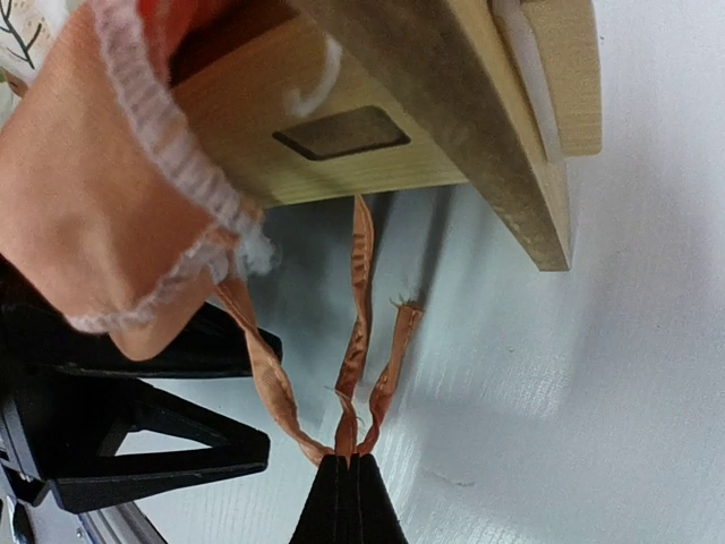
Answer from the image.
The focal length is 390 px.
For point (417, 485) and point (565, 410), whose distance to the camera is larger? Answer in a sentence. Comparing point (417, 485) with point (565, 410), the object at greater depth is point (417, 485).
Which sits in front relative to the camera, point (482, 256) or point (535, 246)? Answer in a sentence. Weighing point (482, 256) against point (535, 246) for camera distance, the nearer is point (535, 246).
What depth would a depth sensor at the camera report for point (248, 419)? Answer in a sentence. Measured from the camera, point (248, 419) is 165 millimetres away.
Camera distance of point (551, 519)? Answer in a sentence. Point (551, 519) appears at a camera distance of 92 millimetres.
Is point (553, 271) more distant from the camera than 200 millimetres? nope
